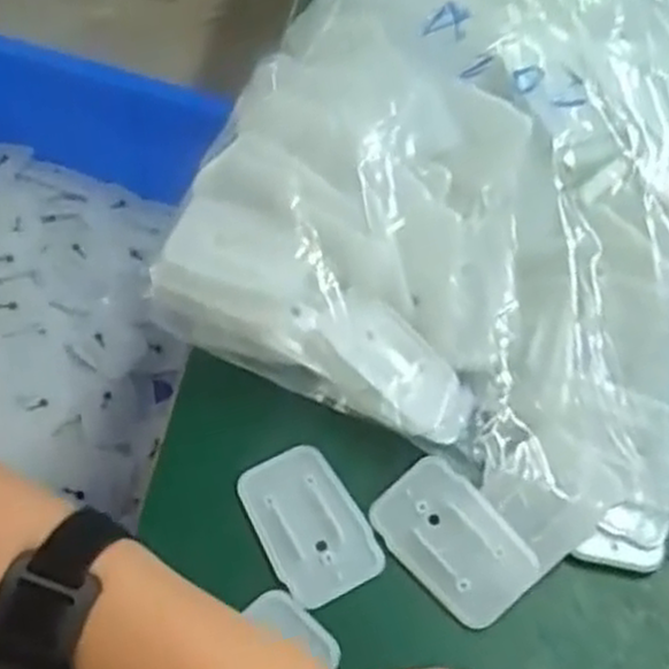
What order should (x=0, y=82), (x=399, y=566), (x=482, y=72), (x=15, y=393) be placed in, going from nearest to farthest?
(x=399, y=566), (x=482, y=72), (x=15, y=393), (x=0, y=82)

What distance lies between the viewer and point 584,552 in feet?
1.231

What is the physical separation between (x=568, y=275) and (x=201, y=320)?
17.0 cm

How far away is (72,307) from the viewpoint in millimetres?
708

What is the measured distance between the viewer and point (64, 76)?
2.300 ft

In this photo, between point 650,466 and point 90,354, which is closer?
point 650,466

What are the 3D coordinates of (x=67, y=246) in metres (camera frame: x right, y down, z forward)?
(-0.232, -0.076, 0.736)

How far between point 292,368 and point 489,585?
0.420ft

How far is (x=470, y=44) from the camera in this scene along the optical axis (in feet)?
1.418

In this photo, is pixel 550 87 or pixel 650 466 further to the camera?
pixel 550 87

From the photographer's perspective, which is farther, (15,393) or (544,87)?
(15,393)

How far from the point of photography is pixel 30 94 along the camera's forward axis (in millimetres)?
730

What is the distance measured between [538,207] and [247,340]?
0.494ft

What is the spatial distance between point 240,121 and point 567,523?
24.0 centimetres

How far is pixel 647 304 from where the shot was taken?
1.286ft

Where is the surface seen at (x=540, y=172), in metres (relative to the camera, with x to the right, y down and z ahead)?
(0.097, -0.076, 0.413)

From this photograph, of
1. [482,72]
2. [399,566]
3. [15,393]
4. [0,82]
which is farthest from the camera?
[0,82]

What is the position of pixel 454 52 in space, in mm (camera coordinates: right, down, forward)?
(59, -139, 428)

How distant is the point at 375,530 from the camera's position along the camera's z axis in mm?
384

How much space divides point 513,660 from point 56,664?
0.182 m

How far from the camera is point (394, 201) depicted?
1.306 feet

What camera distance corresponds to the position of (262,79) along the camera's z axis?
0.441 metres

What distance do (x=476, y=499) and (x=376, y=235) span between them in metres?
0.125
